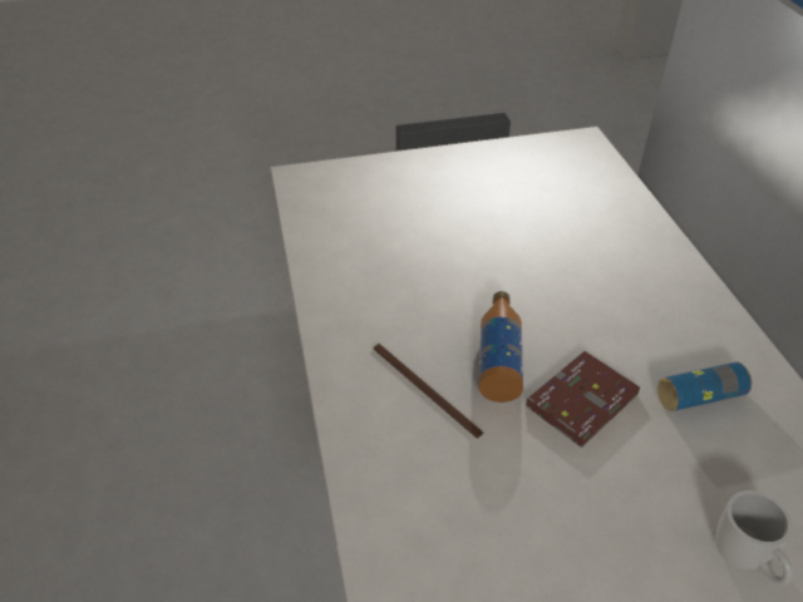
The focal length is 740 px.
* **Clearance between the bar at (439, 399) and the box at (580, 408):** 8.7 centimetres
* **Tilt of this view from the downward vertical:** 47°
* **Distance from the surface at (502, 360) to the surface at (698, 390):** 29.6 centimetres
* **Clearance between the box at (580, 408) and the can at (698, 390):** 2.6 centimetres
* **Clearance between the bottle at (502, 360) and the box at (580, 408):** 1.1 centimetres
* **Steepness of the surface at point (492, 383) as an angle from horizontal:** 90°
